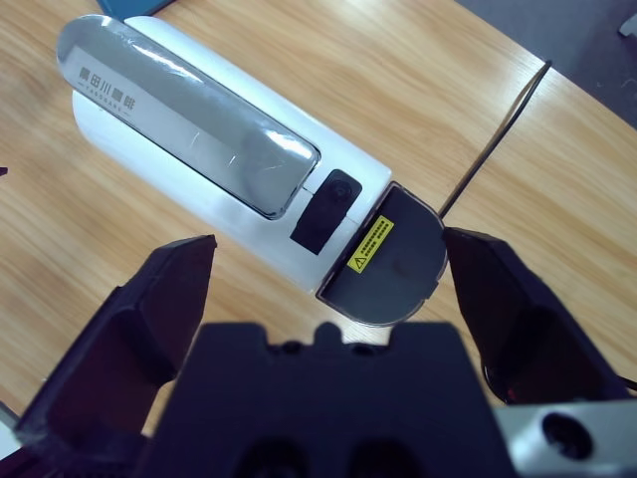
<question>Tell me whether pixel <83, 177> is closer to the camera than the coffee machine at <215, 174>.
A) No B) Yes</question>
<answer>A</answer>
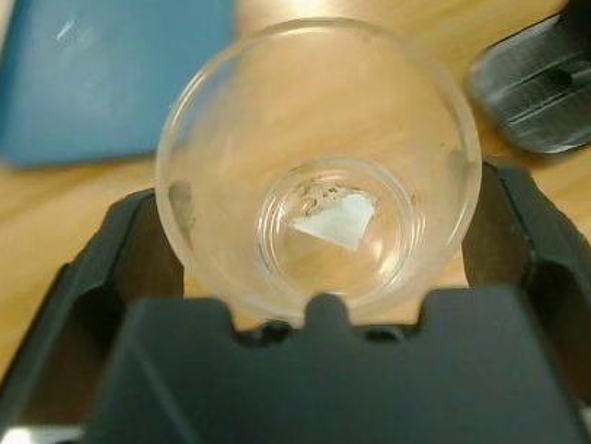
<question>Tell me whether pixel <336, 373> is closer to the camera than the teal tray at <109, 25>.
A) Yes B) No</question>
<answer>A</answer>
